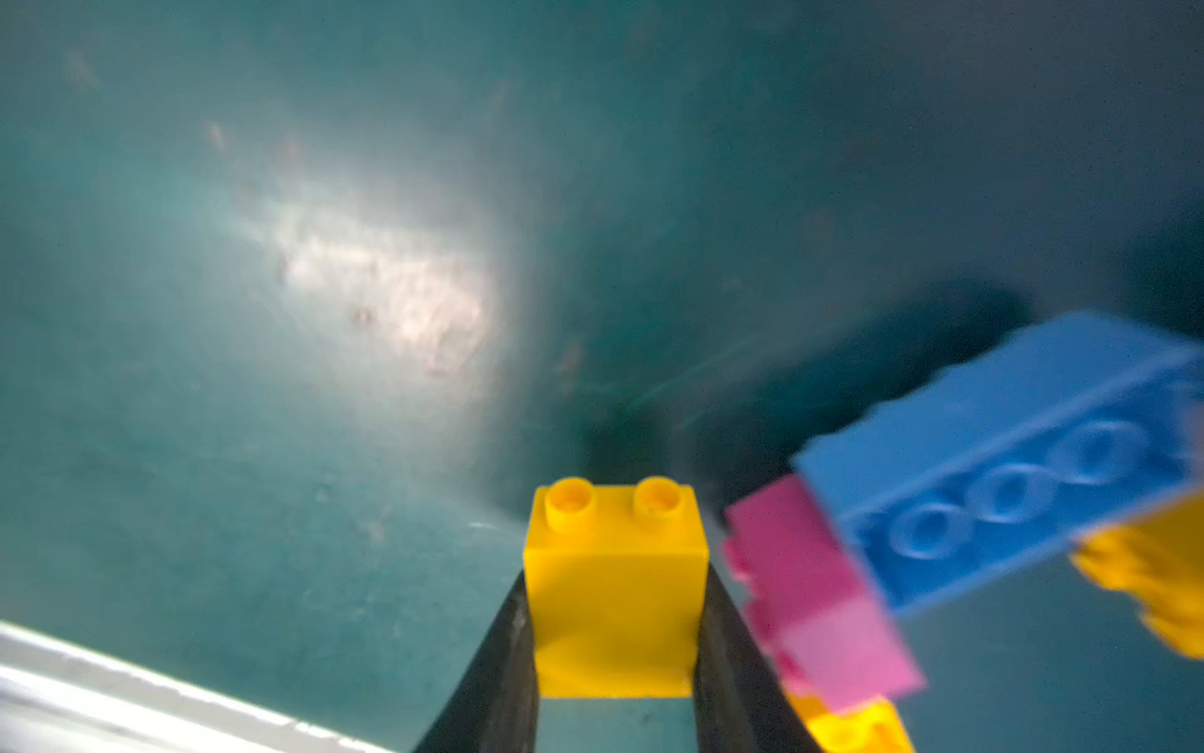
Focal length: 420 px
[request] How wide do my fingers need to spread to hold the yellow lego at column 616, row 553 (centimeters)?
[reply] 3.3 cm or so.
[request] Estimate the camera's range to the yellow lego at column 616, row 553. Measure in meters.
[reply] The yellow lego at column 616, row 553 sits about 0.076 m away.
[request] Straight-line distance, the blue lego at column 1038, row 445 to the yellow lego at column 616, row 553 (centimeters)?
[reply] My estimate is 8.6 cm.
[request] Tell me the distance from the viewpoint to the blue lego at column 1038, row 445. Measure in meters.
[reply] Depth: 0.084 m.
